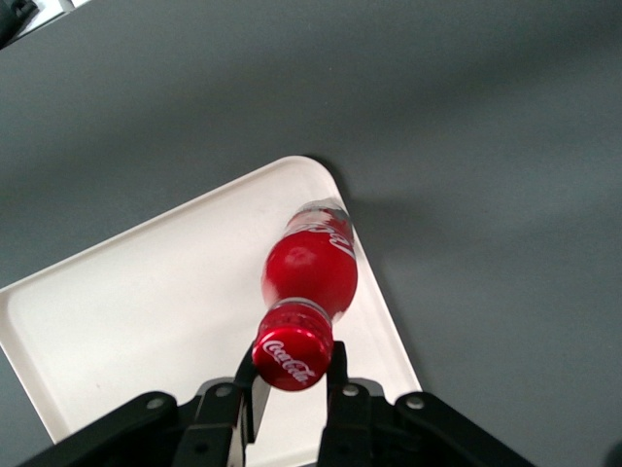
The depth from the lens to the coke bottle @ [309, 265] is 6.8 inches.
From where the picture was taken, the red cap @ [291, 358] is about 5.0 inches away.
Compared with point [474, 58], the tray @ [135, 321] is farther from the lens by 3.0 inches.
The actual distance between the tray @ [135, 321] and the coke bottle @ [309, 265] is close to 10.2 inches.
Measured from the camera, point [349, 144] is 11.9 inches away.
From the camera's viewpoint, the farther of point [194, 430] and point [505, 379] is point [505, 379].
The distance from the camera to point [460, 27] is 10.9 inches.
